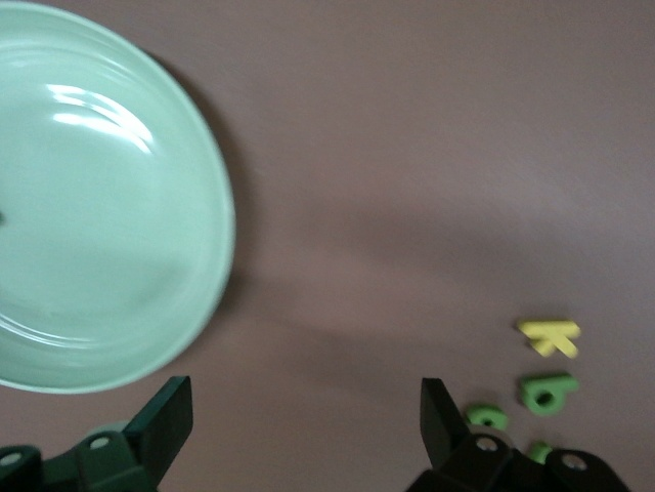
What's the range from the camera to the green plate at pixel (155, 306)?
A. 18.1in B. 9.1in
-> B
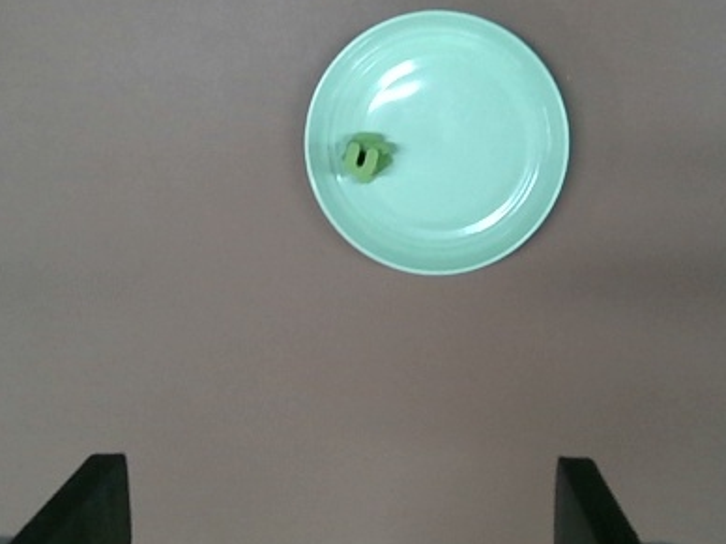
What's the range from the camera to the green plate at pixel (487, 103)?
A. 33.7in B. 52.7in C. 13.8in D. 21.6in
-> D
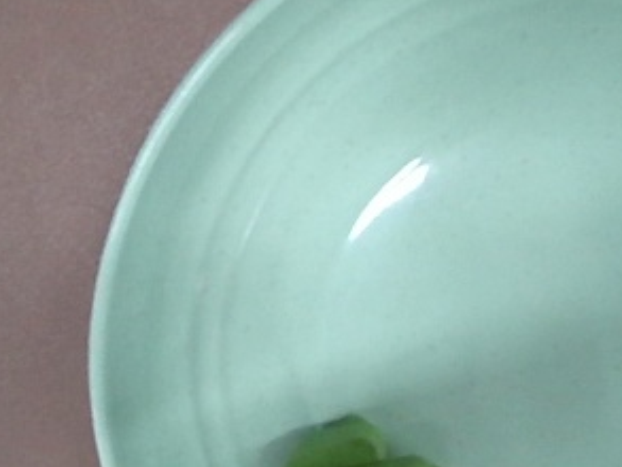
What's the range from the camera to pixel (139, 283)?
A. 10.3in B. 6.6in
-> B
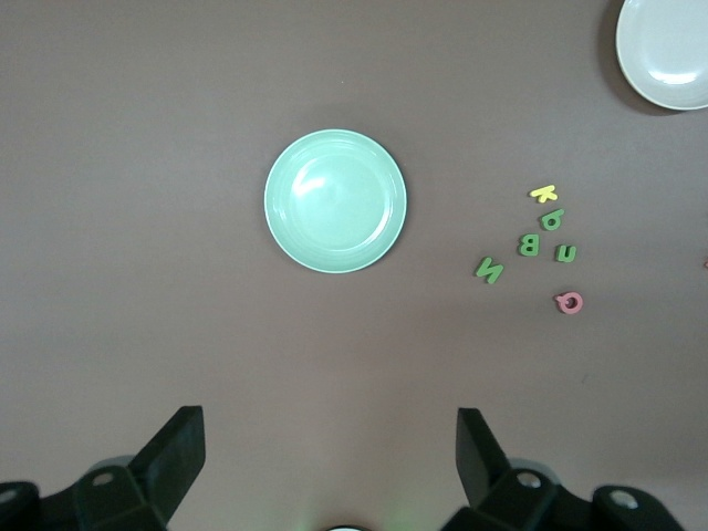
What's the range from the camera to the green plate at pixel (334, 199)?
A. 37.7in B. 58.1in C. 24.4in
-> C
